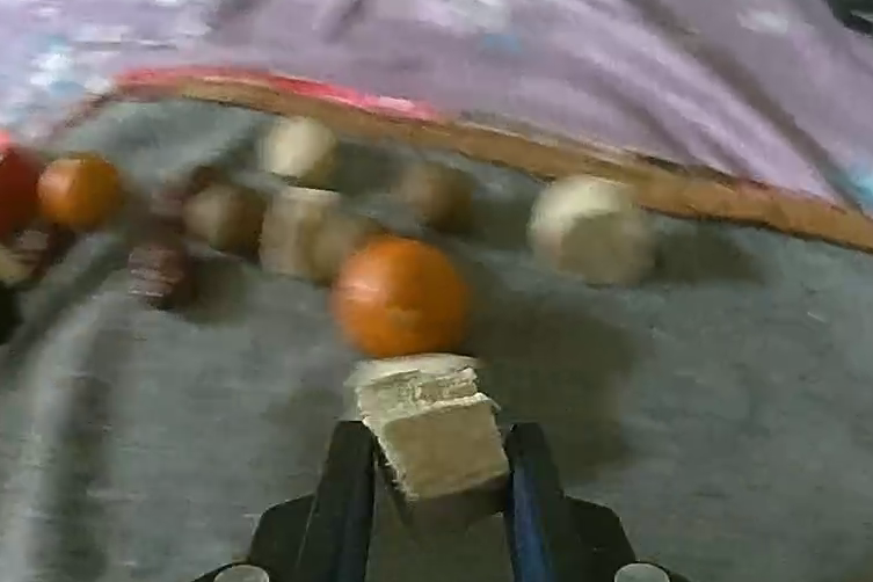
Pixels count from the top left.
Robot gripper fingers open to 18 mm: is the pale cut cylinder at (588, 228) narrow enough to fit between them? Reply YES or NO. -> NO
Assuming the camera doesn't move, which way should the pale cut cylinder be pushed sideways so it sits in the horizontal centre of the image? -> left
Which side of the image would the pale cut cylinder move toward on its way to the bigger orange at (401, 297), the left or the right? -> left
